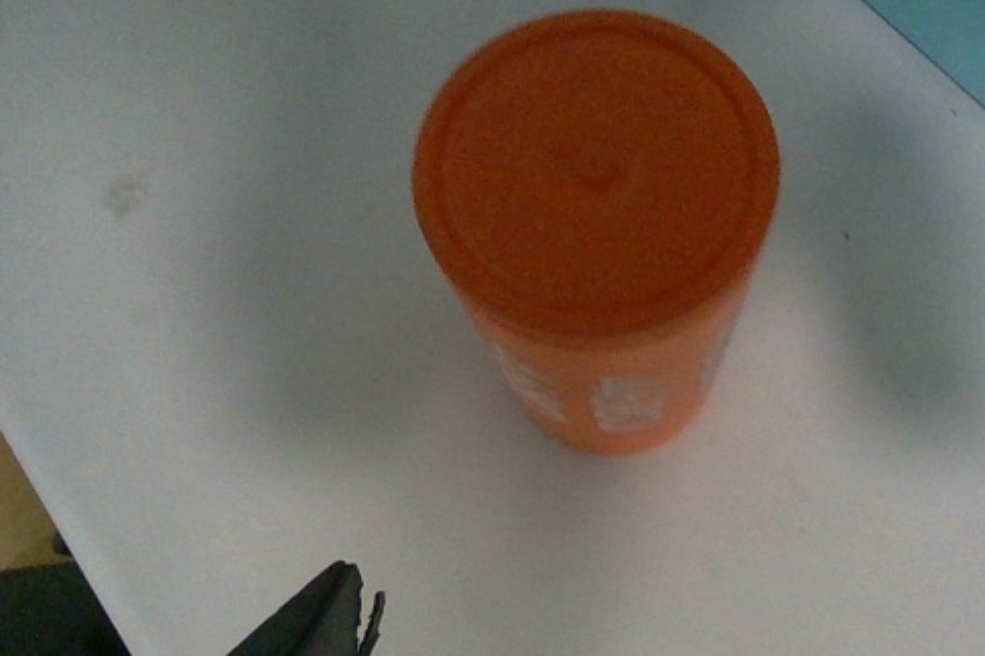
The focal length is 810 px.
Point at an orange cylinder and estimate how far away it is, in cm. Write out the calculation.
Position in the image: (596, 165)
Edges: (415, 160), (746, 277)
Span in pixels = √((746 − 415)² + (277 − 160)²) = 351 px
Physical span ≈ 4.4 cm
Depth = focal length × physical span ÷ span in pixels = 810 × 4.4 ÷ 351 = 10.2 cm
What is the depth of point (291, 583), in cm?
16.8
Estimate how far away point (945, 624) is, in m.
0.162
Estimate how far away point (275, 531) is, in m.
0.171
